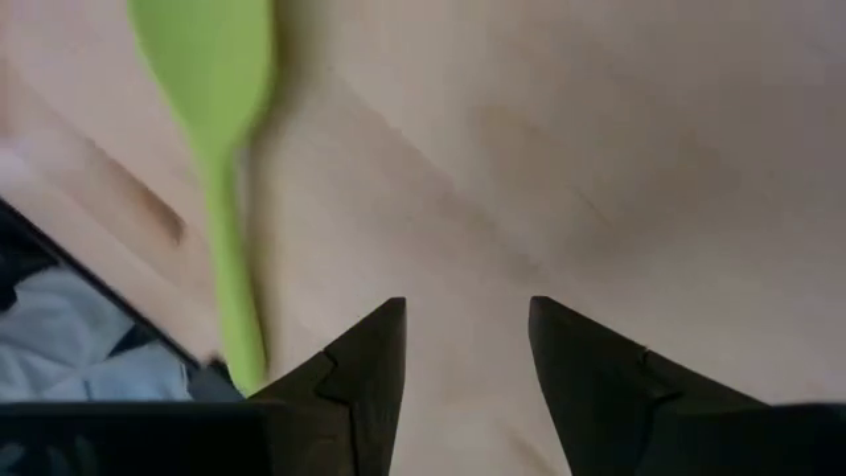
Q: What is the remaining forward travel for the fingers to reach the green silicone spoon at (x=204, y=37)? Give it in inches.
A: 1 in
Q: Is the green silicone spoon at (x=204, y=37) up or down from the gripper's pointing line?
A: up
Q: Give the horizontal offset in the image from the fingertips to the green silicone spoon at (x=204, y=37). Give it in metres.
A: 0.07 m to the left
